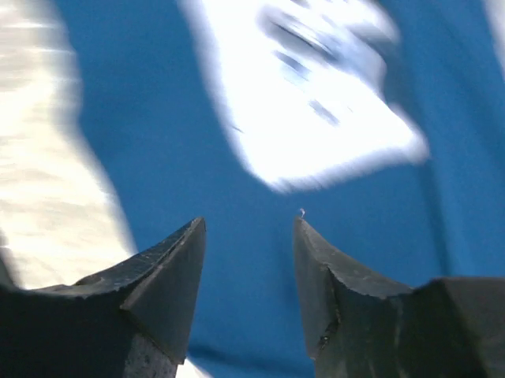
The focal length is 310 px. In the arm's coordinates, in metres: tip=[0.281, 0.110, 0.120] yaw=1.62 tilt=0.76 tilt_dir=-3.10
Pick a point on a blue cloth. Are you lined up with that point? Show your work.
Blue cloth: at (420, 224)
Going straight down, the gripper lands at: (253, 194)
Gap right in the image ≈ 0.139 m
Gap up in the image ≈ -0.025 m
Image right, in the arm's axes = (cos(yaw), sin(yaw)) = (cos(1.62), sin(1.62)) = (-0.049, 0.999)
Image up, in the arm's axes = (-sin(yaw), cos(yaw)) = (-0.999, -0.049)
Move = gap right × image right + gap up × image up = 0.139 × (-0.049, 0.999) + (-0.025) × (-0.999, -0.049) = (0.018, 0.140) m
Target = tip + move = (0.281, 0.110) + (0.018, 0.140) = (0.299, 0.250) m
Distance to move = √(0.018² + 0.140²) = 0.141 m
Lined up (within 0.02 m)? 0.141 ≥ 0.02, so no
